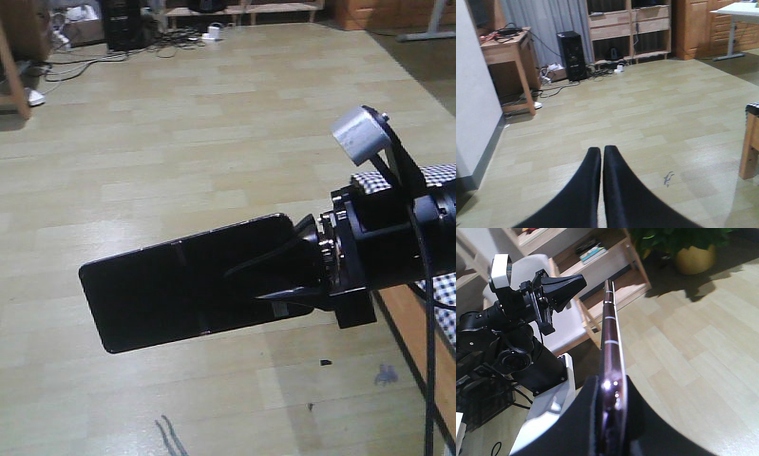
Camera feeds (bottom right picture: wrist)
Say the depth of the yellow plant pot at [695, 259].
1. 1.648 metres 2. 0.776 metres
1
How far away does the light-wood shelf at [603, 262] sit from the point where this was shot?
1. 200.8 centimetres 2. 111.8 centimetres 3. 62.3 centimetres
1
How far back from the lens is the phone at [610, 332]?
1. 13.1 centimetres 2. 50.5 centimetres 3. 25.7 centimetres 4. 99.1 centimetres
1
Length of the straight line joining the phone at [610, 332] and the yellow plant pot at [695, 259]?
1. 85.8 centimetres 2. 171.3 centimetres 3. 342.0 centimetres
2
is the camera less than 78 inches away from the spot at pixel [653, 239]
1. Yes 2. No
1
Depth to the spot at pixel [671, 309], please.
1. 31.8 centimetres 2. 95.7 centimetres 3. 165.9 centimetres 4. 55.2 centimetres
3
